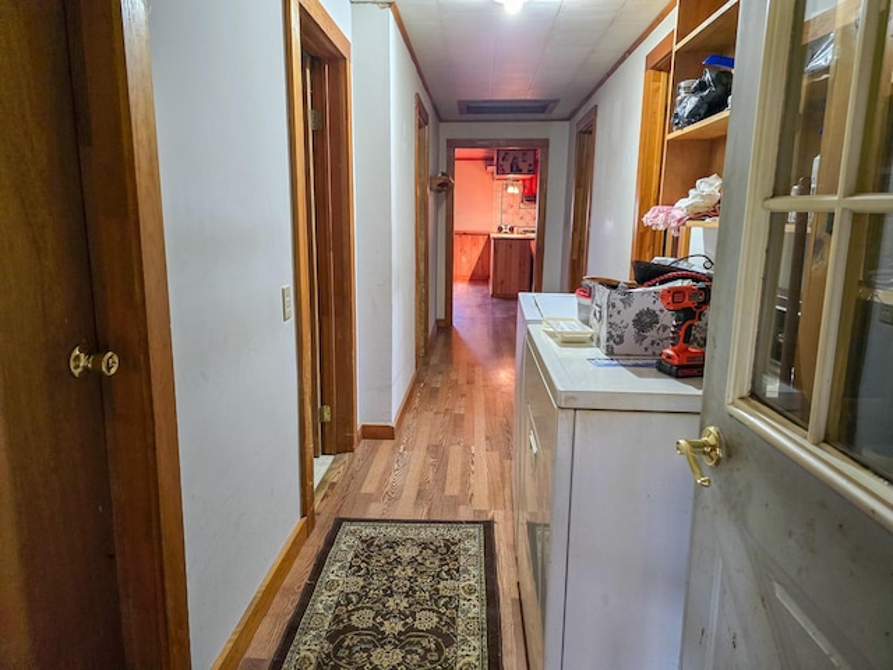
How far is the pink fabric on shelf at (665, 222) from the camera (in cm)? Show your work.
Edge pixels: (645, 213), (684, 223)
True size ~ 15.9 cm
Size in the image = sqrt((684 - 645)**2 + (223 - 213)**2) = 40 px
Focal length ~ 560 px
Depth = focal length * true size / size in the image = 560 * 15.9 / 40 = 222.6 cm
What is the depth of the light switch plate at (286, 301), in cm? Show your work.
Edge pixels: (285, 284), (287, 321)
True size ~ 12.5 cm
Size in the image = sqrt((287 - 285)**2 + (321 - 284)**2) = 37 px
Depth = focal length * true size / size in the image = 560 * 12.5 / 37 = 189.2 cm
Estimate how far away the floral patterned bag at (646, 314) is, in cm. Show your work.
Edge pixels: (589, 317), (706, 320)
True size ~ 29.8 cm
Size in the image = sqrt((706 - 589)**2 + (320 - 317)**2) = 117 px
Depth = focal length * true size / size in the image = 560 * 29.8 / 117 = 142.6 cm
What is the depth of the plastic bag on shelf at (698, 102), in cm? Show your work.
Edge pixels: (730, 70), (674, 129)
True size ~ 28.6 cm
Size in the image = sqrt((730 - 674)**2 + (129 - 70)**2) = 81 px
Depth = focal length * true size / size in the image = 560 * 28.6 / 81 = 197.7 cm
